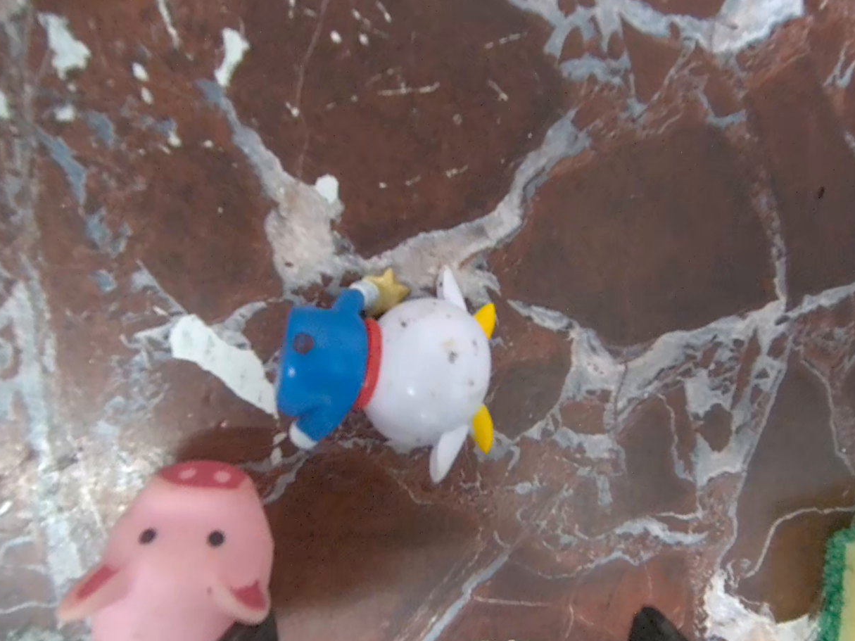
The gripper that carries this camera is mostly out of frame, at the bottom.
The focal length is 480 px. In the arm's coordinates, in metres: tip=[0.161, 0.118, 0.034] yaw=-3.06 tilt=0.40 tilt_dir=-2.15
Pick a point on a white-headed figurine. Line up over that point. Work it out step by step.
White-headed figurine: pixel (401, 369)
Spot straight below the gripper: (411, 545)
Gap right in the picture ≈ -0.006 m
Gap up in the picture ≈ 0.049 m
Picture right, in the arm's axes = (cos(yaw), sin(yaw)) = (cos(-3.06), sin(-3.06)) = (-0.997, -0.082)
Picture up, in the arm's axes = (-sin(yaw), cos(yaw)) = (0.082, -0.997)
Move = gap right * picture right + gap up * picture up = -0.006 * (-0.997, -0.082) + 0.049 * (0.082, -0.997) = (0.010, -0.048) m
Goal = tip + move = (0.161, 0.118) + (0.010, -0.048) = (0.171, 0.070) m
Distance to move = sqrt(0.010^2 + (-0.048)^2) = 0.049 m
Lined up before moving (within 0.02 m)? 0.049 >= 0.02, so no
